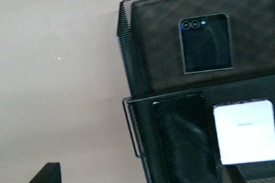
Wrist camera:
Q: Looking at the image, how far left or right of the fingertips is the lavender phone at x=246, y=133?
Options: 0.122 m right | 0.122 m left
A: 0.122 m right
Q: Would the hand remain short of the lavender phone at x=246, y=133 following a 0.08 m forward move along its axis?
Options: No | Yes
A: Yes
